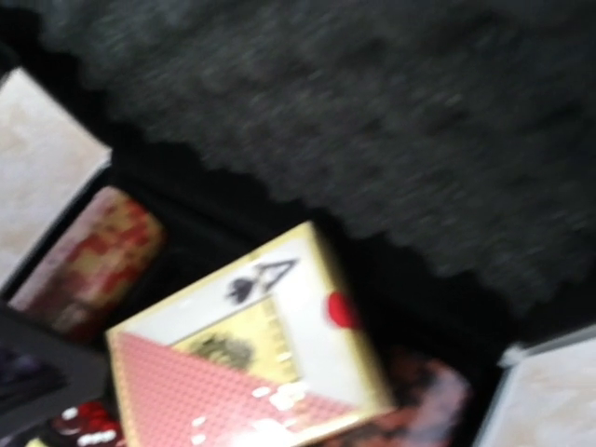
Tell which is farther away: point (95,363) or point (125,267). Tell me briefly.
Of point (95,363) and point (125,267), the one farther from the camera is point (125,267).
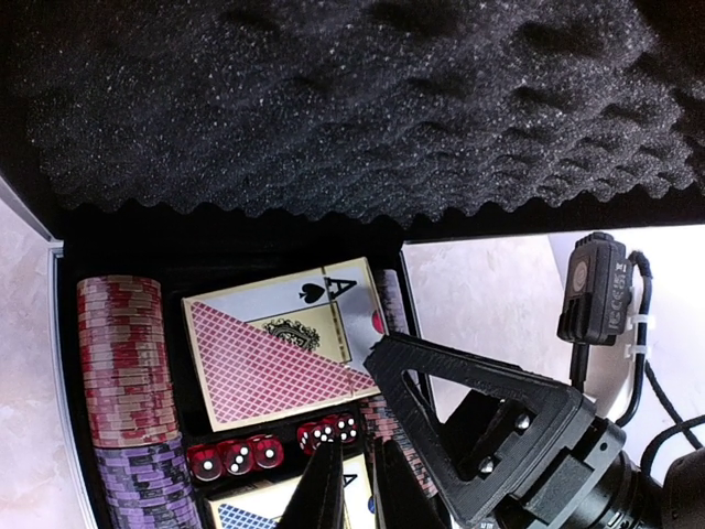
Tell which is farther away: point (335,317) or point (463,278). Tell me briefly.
Of point (335,317) and point (463,278), the one farther from the camera is point (463,278).
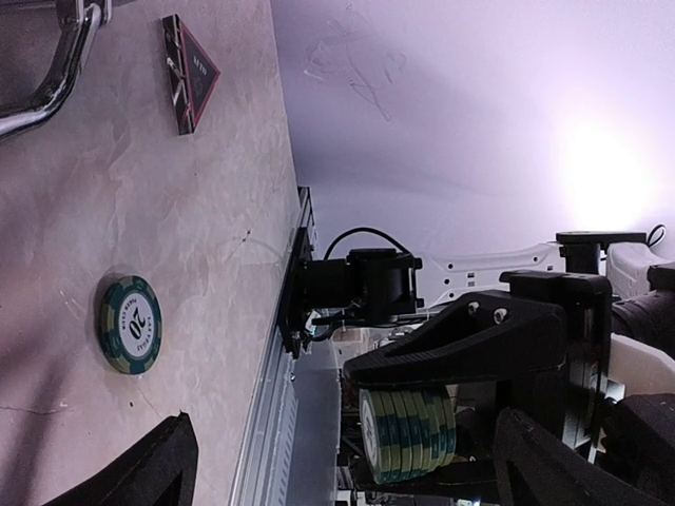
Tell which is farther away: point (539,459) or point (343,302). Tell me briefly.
Of point (539,459) and point (343,302), the one farther from the camera is point (343,302).
